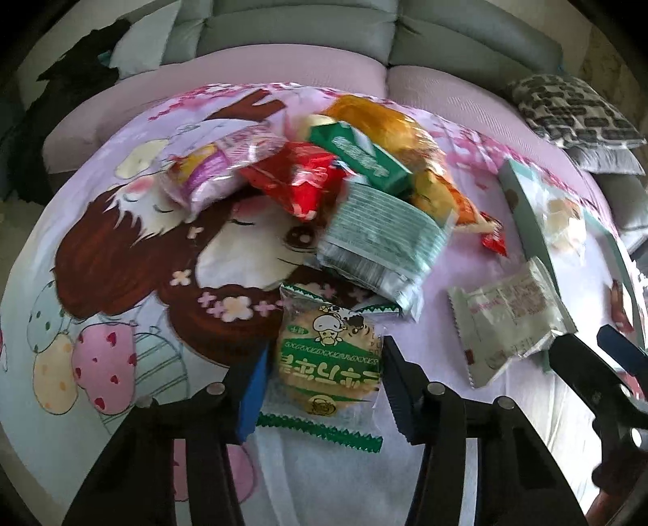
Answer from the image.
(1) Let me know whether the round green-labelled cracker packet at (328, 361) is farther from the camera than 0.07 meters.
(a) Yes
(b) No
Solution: a
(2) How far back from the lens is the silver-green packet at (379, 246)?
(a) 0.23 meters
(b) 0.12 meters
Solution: b
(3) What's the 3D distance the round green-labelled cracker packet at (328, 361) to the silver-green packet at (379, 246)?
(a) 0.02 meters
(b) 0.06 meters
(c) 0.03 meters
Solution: b
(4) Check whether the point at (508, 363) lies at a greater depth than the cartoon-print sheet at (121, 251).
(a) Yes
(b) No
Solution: b
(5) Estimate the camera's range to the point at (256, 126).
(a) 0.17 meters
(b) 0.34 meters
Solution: a
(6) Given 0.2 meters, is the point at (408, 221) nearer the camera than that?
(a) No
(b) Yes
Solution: b
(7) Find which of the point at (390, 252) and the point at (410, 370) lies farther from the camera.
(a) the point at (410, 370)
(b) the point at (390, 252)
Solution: b
